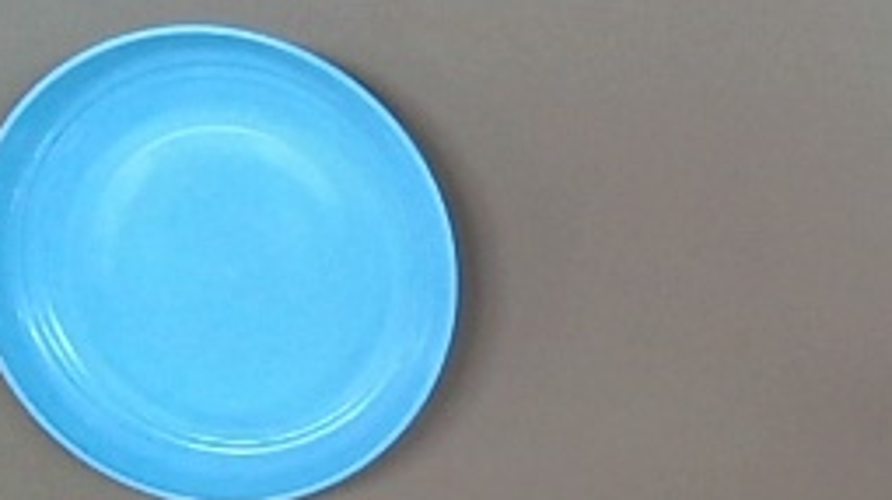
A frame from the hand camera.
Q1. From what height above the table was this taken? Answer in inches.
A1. It's 22.7 inches up.

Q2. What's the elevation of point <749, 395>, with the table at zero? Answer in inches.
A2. Its height is 0.0 inches.

